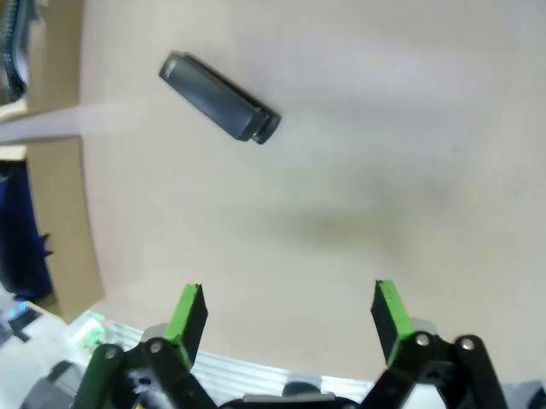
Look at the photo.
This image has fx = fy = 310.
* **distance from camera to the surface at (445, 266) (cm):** 27.1
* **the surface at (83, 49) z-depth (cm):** 29.8
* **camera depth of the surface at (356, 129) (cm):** 25.8
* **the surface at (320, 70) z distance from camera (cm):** 25.1
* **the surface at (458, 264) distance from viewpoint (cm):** 26.7
